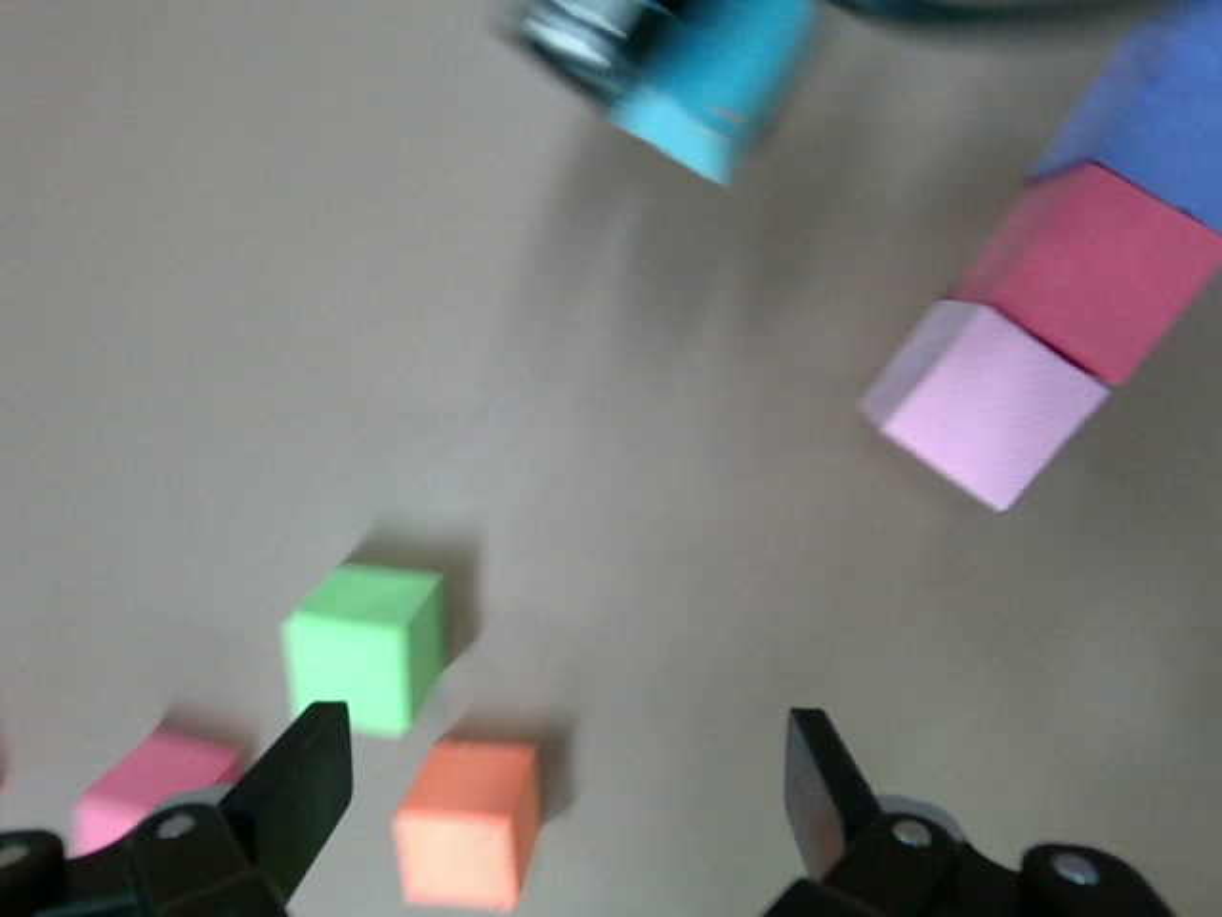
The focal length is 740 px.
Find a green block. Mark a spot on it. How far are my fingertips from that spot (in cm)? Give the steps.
Where the fingertips would meet: at (570, 746), depth ≈ 16.4 cm
Green block: at (367, 635), depth ≈ 35.4 cm
Forward = object depth − fingertip depth = 35.4 − 16.4 = 19.0 cm
Right of the fingertips ≈ -10.9 cm
Down from the fingertips ≈ 1.9 cm
Straight-line distance = √(forward² + right² + down²) = √(19.0² + (-10.9)² + 1.9²) = 22.0 cm
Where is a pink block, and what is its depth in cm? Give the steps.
Location: (974, 396)
Edge pixels: (903, 345), (1055, 454)
Apparent size = √((1055 − 903)² + (454 − 345)²) = 187 px
Real size ≈ 7.9 cm
Depth = focal length × real size ÷ apparent size = 740 × 7.9 ÷ 187 = 31.3 cm
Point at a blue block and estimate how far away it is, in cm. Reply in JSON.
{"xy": [1148, 123], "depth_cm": 25.9}
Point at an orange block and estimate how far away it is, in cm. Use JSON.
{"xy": [468, 816], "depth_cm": 38.7}
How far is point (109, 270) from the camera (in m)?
0.377
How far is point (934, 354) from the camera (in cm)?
30.2
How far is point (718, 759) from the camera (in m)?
0.421
